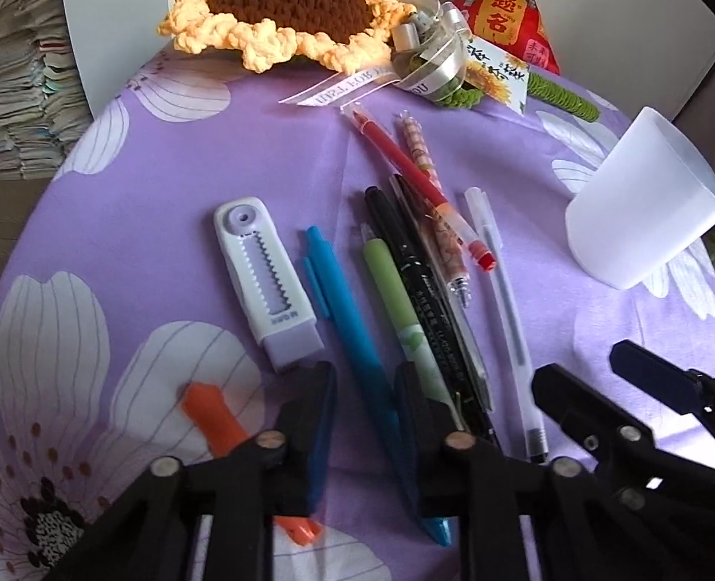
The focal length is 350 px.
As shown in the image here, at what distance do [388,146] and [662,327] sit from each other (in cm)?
22.3

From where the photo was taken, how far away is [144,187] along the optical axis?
15.7 cm

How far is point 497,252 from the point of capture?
0.555 feet

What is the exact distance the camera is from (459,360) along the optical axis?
0.435 feet

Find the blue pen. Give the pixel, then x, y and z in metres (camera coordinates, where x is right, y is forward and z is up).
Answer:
(351,335), at (-0.002, 0.134, -0.017)

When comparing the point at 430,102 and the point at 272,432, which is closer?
the point at 272,432

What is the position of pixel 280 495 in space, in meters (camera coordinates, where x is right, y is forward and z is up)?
(-0.016, 0.064, -0.043)

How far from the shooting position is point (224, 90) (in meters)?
0.205

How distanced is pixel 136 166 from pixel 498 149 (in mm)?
234

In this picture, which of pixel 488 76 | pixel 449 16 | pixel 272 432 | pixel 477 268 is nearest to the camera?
pixel 272 432

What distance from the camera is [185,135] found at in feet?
0.587

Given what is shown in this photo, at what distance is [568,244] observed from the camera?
0.189 m

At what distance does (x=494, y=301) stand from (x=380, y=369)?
0.068 metres

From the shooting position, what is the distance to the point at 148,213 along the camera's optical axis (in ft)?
0.492

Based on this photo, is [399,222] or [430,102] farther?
[430,102]

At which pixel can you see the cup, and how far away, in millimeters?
(648, 203), 128 millimeters

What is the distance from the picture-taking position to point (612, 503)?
1.95 inches

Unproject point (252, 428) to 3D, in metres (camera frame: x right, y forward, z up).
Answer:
(-0.038, 0.115, -0.049)

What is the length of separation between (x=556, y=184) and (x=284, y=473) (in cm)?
24.7
